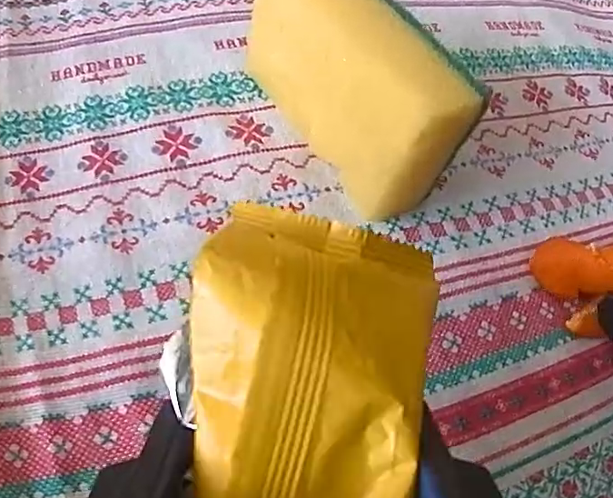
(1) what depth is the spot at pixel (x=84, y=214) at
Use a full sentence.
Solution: Measured from the camera, the spot at pixel (x=84, y=214) is 17.9 centimeters away.
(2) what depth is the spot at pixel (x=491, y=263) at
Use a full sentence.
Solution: Measured from the camera, the spot at pixel (x=491, y=263) is 19.7 centimeters away.
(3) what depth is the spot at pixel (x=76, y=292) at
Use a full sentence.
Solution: Measured from the camera, the spot at pixel (x=76, y=292) is 16.7 centimeters away.
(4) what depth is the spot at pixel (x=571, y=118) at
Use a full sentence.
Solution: Measured from the camera, the spot at pixel (x=571, y=118) is 24.1 centimeters away.
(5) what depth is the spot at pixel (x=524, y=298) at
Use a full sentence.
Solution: Measured from the camera, the spot at pixel (x=524, y=298) is 19.2 centimeters away.
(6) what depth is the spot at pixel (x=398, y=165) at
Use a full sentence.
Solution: Measured from the camera, the spot at pixel (x=398, y=165) is 16.5 centimeters away.
